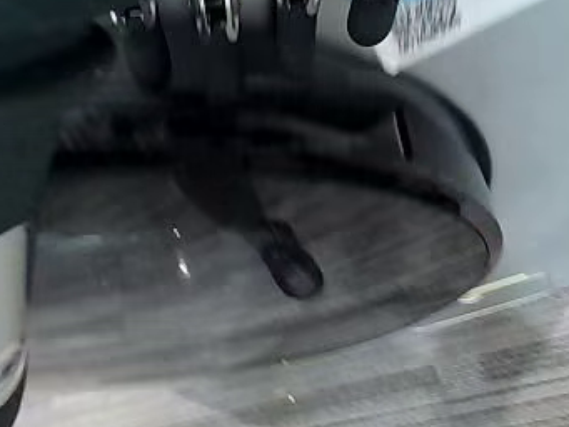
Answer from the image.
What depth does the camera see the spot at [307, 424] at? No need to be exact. 0.67m
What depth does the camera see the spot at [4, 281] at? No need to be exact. 0.07m
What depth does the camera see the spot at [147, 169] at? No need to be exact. 0.21m
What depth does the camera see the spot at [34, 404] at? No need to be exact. 0.86m
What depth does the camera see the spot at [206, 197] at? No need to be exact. 0.22m
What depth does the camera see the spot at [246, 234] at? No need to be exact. 0.26m
